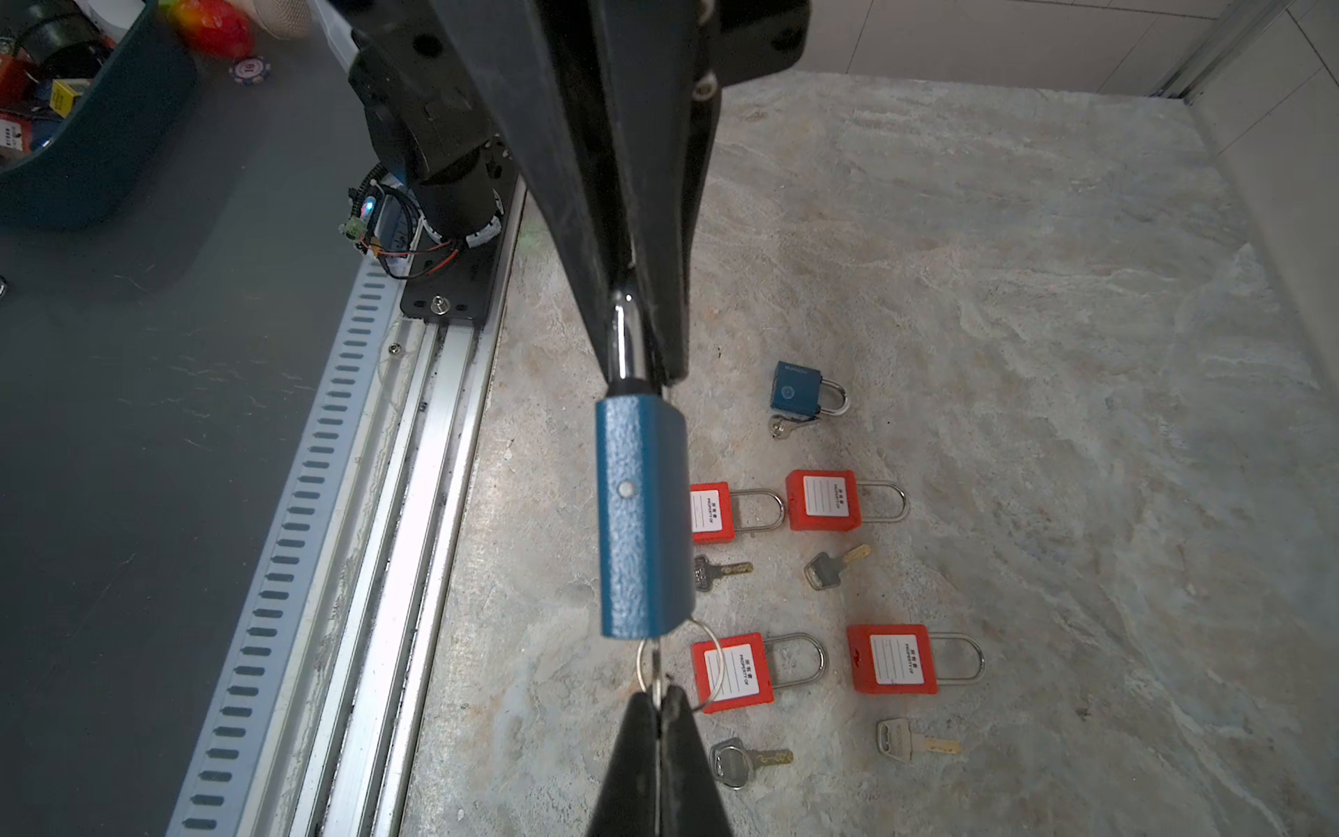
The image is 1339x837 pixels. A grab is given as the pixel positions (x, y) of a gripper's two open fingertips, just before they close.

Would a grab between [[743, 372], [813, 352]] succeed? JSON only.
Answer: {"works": false, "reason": "slips"}

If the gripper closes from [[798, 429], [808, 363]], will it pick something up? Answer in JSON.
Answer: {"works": true}

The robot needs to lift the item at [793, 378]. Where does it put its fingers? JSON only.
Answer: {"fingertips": [[758, 384], [832, 400]]}

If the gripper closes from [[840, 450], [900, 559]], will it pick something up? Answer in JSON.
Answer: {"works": false, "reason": "slips"}

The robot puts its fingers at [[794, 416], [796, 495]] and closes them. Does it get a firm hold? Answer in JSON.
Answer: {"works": false, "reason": "finger_hits_object"}

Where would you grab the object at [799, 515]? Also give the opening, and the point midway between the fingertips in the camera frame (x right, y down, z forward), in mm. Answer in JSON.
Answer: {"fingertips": [[809, 461], [819, 546]], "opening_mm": 61, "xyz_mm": [126, 36, 351]}

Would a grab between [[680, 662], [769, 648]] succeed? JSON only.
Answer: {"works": false, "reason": "blocked"}

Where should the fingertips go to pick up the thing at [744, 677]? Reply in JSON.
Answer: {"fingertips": [[708, 601], [752, 734]]}

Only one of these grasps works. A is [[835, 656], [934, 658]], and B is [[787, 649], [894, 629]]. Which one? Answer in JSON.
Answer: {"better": "A", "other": "finger_hits_object"}

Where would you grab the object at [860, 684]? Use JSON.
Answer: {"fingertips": [[883, 602], [889, 719]]}

